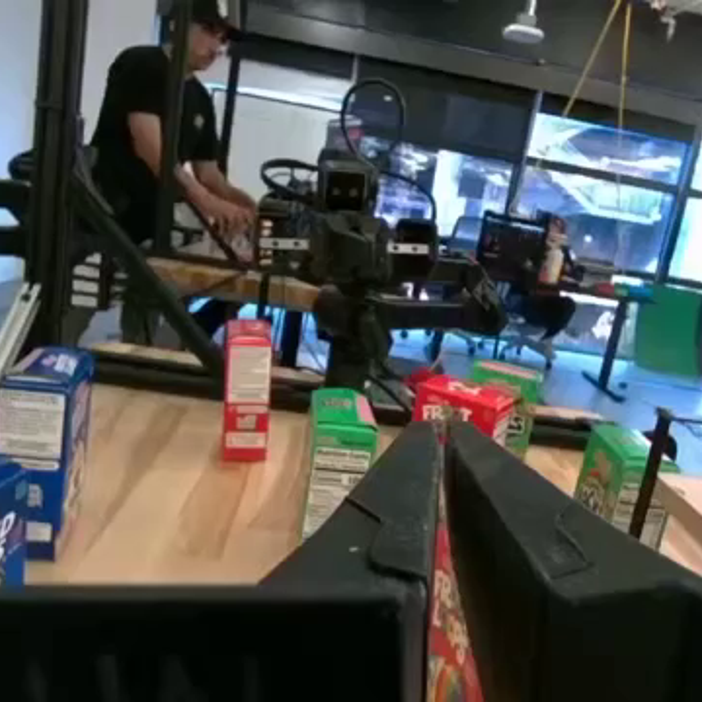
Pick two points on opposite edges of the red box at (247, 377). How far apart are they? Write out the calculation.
Actual span ≈ 13.1 cm
Edge pixels: (245, 461), (249, 320)
Span in pixels = √((249 − 245)² + (461 − 320)²) = 141 px
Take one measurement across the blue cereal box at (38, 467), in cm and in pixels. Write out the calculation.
Actual span ≈ 13.4 cm
Edge pixels: (33, 556), (47, 348)
Span in pixels = √((47 − 33)² + (556 − 348)²) = 208 px
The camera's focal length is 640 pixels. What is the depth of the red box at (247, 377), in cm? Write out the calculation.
Distance = focal length × actual span / span in pixels = 640 × 13.1 / 141 = 59.5 cm
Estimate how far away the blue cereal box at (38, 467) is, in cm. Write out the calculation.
Distance = focal length × actual span / span in pixels = 640 × 13.4 / 208 = 41.2 cm
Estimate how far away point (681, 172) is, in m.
4.477
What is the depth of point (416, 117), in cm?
428.5
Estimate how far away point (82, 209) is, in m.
0.722
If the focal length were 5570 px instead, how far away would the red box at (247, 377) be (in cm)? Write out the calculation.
Distance = focal length × actual span / span in pixels = 5570 × 13.1 / 141 = 517.5 cm
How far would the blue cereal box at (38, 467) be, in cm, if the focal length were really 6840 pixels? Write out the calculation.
Distance = focal length × actual span / span in pixels = 6840 × 13.4 / 208 = 440.7 cm
